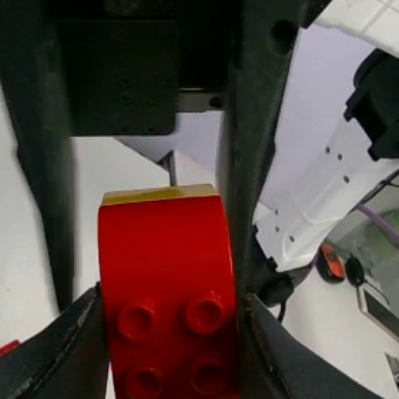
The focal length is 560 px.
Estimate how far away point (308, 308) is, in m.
0.93
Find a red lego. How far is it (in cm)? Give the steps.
Position in the image: (171, 318)
Edges: (104, 312), (235, 299)
Apparent size = √((235 - 104)² + (312 - 299)²) = 132 px
Real size ≈ 3.0 cm
Depth = focal length × real size / apparent size = 560 × 3.0 / 132 = 12.7 cm
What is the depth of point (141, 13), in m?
0.17
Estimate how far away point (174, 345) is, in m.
0.13
